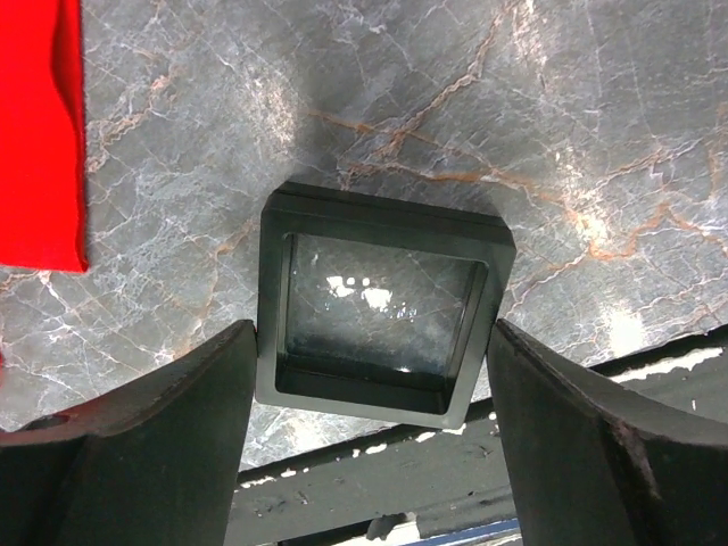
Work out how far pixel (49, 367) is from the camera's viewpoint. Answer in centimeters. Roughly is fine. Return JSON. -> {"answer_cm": 19}
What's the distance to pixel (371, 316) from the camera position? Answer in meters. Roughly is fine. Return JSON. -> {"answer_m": 0.16}
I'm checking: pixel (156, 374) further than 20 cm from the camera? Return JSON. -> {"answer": false}
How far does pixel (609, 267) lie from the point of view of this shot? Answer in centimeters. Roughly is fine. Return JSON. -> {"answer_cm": 15}
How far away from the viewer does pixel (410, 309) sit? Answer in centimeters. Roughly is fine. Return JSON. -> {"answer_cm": 16}
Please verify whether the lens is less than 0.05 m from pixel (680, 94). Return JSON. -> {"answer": false}
